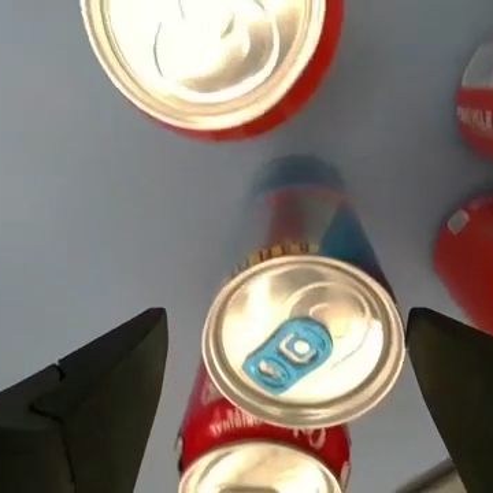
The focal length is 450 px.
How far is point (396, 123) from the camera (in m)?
0.221
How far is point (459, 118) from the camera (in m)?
0.214
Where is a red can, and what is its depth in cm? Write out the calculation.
Location: (201, 55)
Opposite edges: (102, 66), (307, 66)
Size in the image = 307 - 102 = 205 px
True size: about 4.7 cm
Depth = focal length * true size / size in the image = 450 * 4.7 / 205 = 10.3 cm
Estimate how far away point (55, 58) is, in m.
0.217
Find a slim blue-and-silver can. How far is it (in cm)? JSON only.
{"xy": [304, 356], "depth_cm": 11.8}
